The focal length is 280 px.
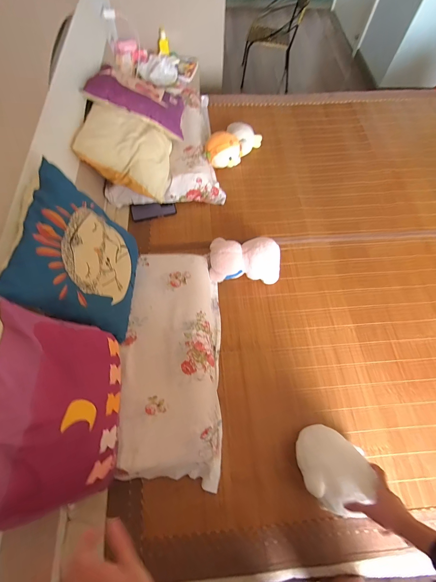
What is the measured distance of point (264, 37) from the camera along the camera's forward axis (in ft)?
6.88

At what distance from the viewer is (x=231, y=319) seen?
88.7 centimetres

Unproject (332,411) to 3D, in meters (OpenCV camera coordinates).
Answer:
(0.315, 0.333, 0.772)

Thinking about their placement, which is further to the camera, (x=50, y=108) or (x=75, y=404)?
(x=50, y=108)

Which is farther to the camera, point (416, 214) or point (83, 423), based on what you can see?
point (416, 214)

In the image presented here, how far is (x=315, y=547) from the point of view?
64.8 cm

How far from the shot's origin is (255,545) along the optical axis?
647mm

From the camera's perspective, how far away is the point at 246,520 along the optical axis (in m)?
0.67

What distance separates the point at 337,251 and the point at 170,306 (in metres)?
0.65

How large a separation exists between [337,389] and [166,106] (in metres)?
1.15

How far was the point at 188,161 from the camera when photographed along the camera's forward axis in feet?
3.54

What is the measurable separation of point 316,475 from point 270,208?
86.4cm

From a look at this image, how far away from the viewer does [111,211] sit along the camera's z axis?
3.431 feet

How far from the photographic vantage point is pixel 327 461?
0.63m

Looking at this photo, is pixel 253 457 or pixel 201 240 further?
pixel 201 240

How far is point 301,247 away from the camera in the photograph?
1010 millimetres

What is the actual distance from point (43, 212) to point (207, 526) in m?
0.80

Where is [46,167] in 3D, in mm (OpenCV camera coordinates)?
(-387, -278, 631)

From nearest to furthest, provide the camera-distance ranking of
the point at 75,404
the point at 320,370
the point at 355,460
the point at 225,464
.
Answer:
the point at 75,404
the point at 355,460
the point at 225,464
the point at 320,370

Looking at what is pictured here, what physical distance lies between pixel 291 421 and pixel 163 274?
55.1cm

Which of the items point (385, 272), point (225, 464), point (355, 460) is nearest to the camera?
point (355, 460)

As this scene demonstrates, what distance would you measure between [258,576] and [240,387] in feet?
1.34

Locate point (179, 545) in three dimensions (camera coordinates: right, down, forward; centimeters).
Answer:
(-8.9, 59.3, 65.3)
